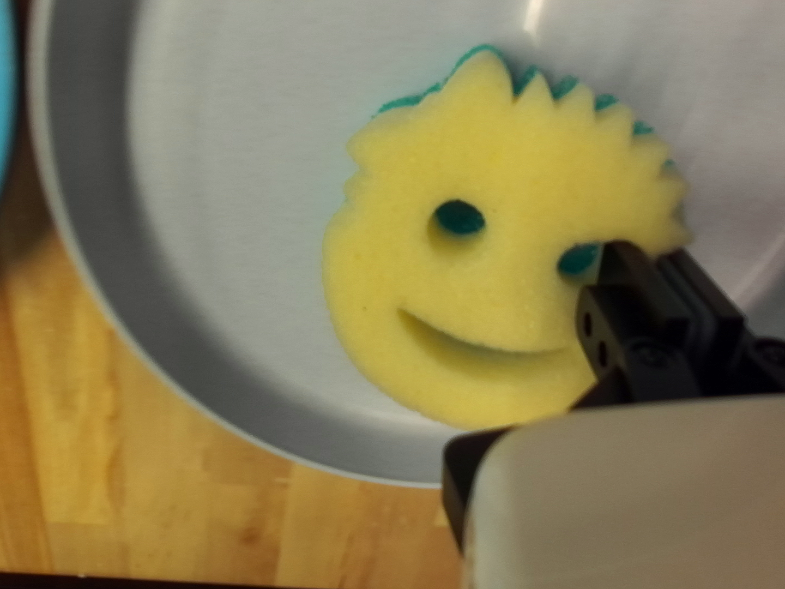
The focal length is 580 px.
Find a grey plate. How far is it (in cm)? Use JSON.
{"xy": [205, 98], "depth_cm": 16.6}
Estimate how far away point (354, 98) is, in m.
0.169
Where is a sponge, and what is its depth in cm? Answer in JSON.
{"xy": [514, 172], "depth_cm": 14.5}
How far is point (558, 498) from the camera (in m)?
0.068
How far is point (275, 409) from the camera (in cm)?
21.5
